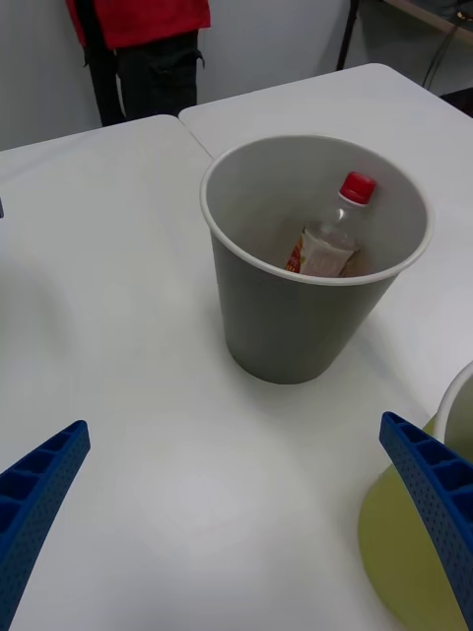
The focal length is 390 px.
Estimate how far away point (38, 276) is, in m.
0.562
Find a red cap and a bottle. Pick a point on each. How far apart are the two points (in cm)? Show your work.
Red cap: pixel (355, 187), depth: about 38.6 cm
Bottle: pixel (329, 248), depth: about 40.3 cm
Difference across the image: about 6.2 cm
Depth difference = 40.3 - 38.6 = 1.7 cm
Distance = sqrt(difference across the image^2 + depth difference^2) = sqrt(6.2^2 + 1.7^2) = 6.4 cm
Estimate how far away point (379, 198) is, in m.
0.405
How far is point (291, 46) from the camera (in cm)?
178.5
